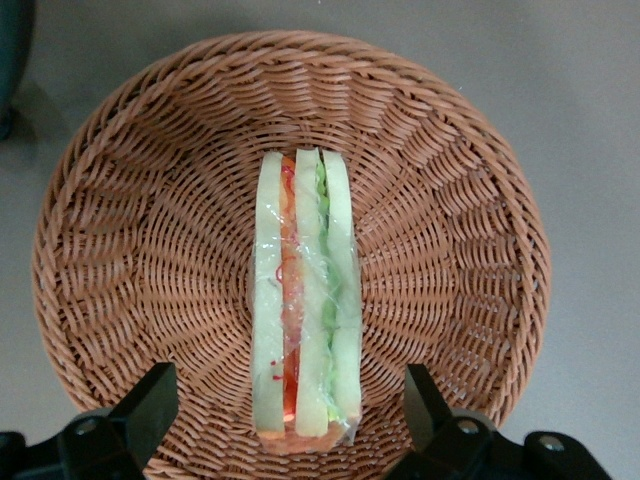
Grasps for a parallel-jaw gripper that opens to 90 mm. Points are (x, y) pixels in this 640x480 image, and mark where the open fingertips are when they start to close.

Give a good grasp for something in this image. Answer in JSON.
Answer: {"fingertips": [[228, 321], [389, 321]]}

